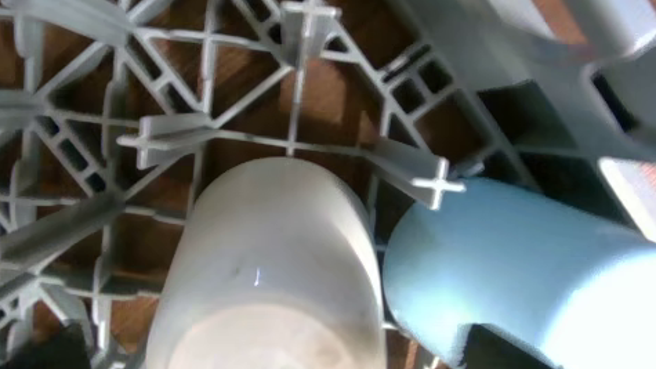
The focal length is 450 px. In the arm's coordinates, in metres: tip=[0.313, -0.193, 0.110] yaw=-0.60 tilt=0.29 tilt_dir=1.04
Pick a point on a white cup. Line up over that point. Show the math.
White cup: at (267, 355)
Where the gripper would land: (276, 319)
Gap right in the picture ≈ -0.002 m
Gap up in the picture ≈ -0.010 m
Picture right, in the arm's axes = (cos(yaw), sin(yaw)) = (cos(-0.60), sin(-0.60)) = (0.825, -0.565)
Picture up, in the arm's axes = (-sin(yaw), cos(yaw)) = (0.565, 0.825)
Move = gap right × picture right + gap up × picture up = -0.002 × (0.825, -0.565) + (-0.010) × (0.565, 0.825) = (-0.007, -0.007) m
Goal = tip + move = (0.313, -0.193) + (-0.007, -0.007) = (0.306, -0.200) m
Length of the move = √((-0.007)² + (-0.007)²) = 0.010 m
Lined up already (within 0.02 m)? 0.010 < 0.02, so yes
